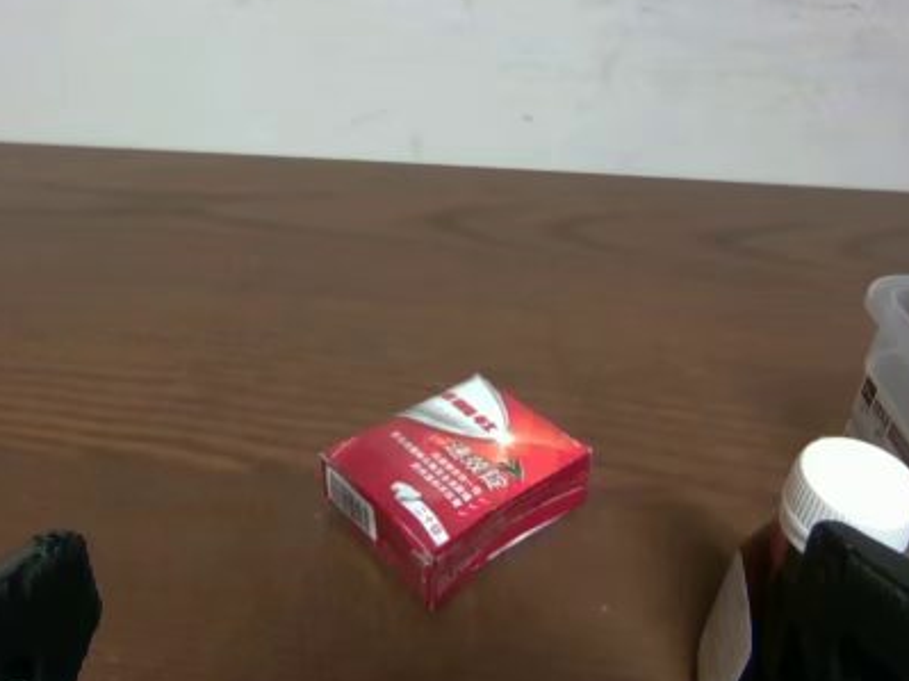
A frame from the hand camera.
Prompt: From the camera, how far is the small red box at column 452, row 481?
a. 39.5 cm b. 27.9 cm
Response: b

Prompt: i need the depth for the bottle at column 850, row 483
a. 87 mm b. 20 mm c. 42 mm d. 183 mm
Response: d

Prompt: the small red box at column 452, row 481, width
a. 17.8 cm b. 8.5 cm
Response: b

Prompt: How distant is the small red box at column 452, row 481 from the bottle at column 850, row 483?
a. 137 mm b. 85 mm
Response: a

